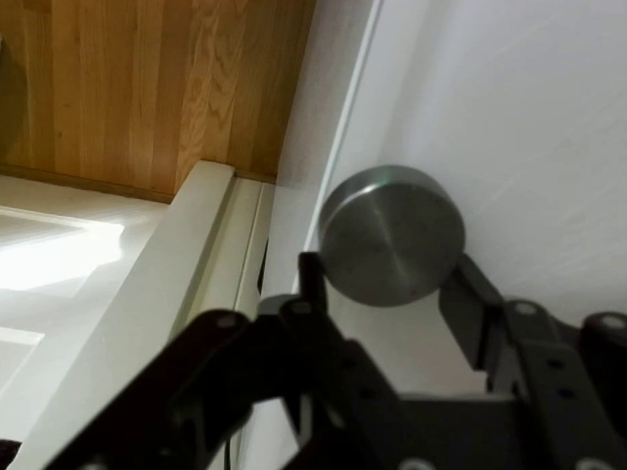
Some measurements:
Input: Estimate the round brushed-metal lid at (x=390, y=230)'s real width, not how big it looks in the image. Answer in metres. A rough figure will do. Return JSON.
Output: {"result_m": 0.04}
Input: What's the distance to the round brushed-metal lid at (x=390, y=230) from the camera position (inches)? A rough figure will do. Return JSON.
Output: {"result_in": 6}
